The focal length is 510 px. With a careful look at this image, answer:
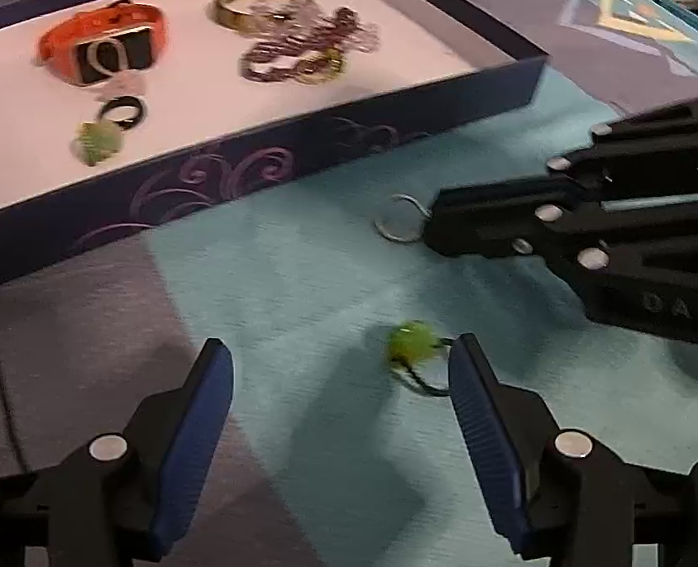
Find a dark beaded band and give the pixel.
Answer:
(412, 347)

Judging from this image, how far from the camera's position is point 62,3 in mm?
231

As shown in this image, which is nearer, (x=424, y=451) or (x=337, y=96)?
(x=424, y=451)

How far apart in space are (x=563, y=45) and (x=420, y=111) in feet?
0.583

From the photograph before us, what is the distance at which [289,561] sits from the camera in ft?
0.376

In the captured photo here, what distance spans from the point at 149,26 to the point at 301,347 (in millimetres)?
175

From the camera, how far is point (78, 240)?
0.154 m

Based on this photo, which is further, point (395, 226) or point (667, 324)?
point (395, 226)

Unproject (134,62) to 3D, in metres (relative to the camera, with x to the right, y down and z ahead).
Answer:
(-0.107, -0.107, 0.218)

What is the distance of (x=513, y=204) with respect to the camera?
0.153 metres

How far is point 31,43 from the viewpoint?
231 millimetres

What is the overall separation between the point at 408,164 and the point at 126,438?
0.523 feet

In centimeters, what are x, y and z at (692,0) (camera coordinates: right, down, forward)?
(62.2, -47.7, 64.5)

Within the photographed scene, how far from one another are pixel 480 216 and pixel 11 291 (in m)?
0.161

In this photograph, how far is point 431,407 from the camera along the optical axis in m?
0.145

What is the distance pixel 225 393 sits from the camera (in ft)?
0.383

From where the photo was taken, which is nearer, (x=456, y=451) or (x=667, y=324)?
(x=667, y=324)

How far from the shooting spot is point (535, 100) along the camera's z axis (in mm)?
249
